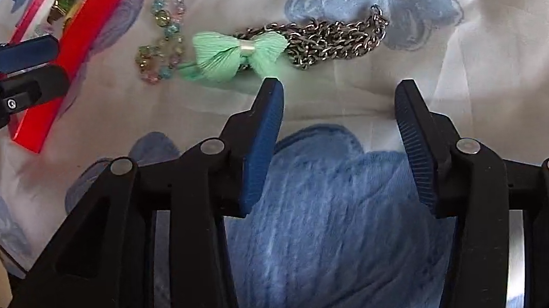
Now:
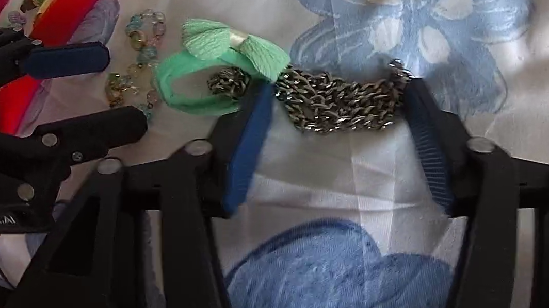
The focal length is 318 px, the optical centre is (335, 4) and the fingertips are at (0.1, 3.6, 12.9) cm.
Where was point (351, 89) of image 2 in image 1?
[335, 26]
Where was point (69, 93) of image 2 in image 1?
[103, 73]
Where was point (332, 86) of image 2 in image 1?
[319, 27]
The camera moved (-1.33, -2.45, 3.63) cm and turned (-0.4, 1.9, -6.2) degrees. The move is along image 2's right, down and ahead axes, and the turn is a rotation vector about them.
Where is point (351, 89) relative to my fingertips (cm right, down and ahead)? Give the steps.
Same point in image 1: (335, 26)
Lens distortion: small
With the camera's turn undone = (335, 26) rotated by (0.4, -1.9, 6.2) degrees = (322, 23)
Disparity in y = 23 - 89 = -66 px
Pixels from centre = 23 - 4 = 19 px
Depth = (focal length * move down - pixels from centre * move ahead) / disparity = (318 * (-2.45) - 19 * 3.63) / (-66) = (-779.1 - 68.97) / (-66) = -848.07 / (-66) = 12.8 cm
Right of the camera = (x - centre x) * depth / focal length = (351 - 335) * 12.8 / 318 = 0.6 cm
Down from the camera = (y - centre y) * depth / focal length = (89 - 4) * 12.8 / 318 = 3.4 cm
Offset = (right, down, depth) - fingertips = (0.6, 3.4, 12.8) - (0.1, 3.6, 12.9) = (0.5, -0.2, -0.1) cm
Would the fingertips close on that exact spot? yes
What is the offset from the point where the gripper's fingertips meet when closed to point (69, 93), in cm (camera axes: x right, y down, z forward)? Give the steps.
Same point in image 1: (103, 73)
Lens distortion: too large to triangulate
Estimated depth ≈ 13.7 cm
Right of the camera ≈ -16.1 cm
Down from the camera ≈ 5.5 cm
Offset = (right, down, depth) - fingertips = (-16.1, 5.5, 13.7) - (0.1, 3.6, 12.9) = (-16.2, 1.9, 0.8) cm
Would the fingertips close on that exact spot? no
